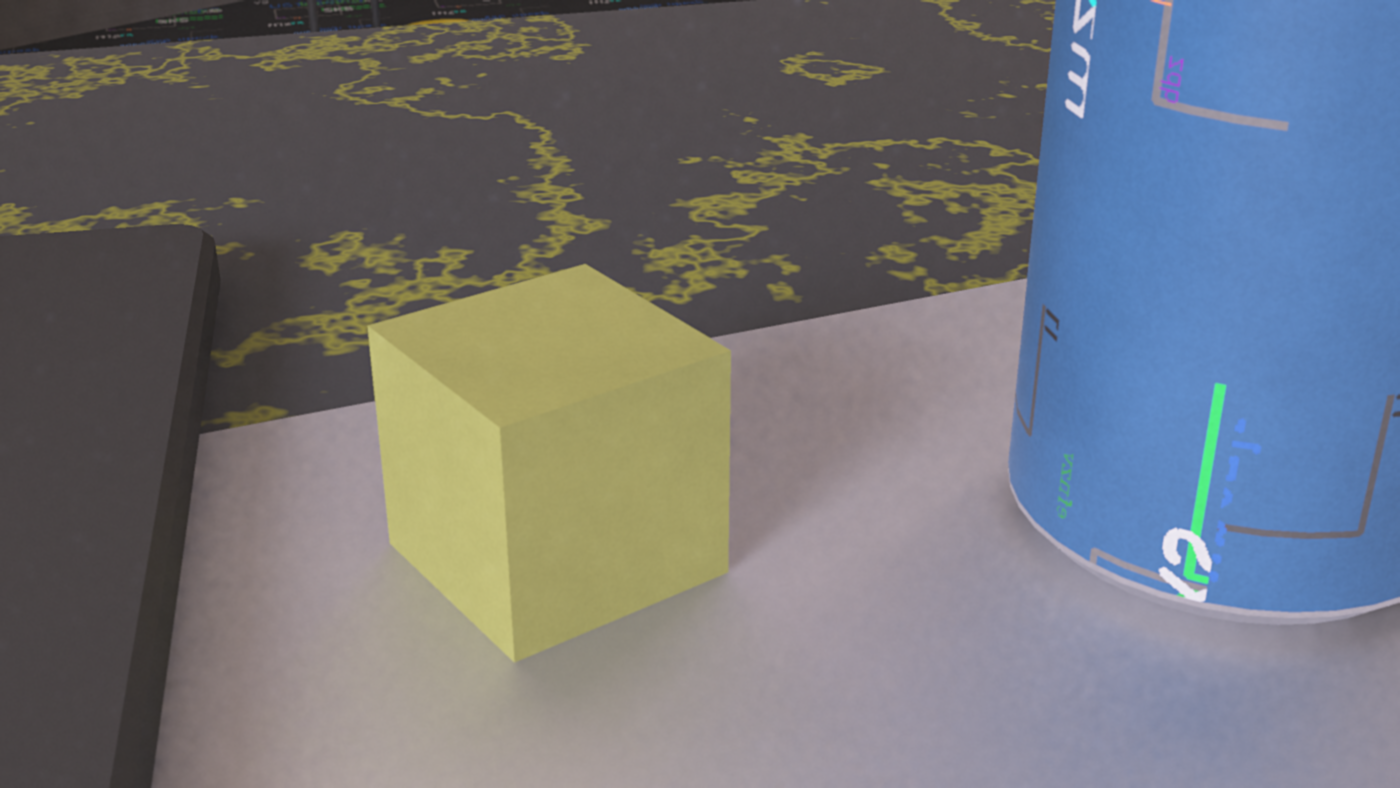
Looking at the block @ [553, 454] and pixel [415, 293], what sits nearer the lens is the block @ [553, 454].
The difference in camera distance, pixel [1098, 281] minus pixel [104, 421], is -3.7 centimeters.
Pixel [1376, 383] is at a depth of 20.7 centimeters.
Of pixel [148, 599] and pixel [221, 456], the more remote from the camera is pixel [221, 456].
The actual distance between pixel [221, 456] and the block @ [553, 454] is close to 8.2 centimeters.
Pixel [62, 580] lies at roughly 21.7 centimeters from the camera.
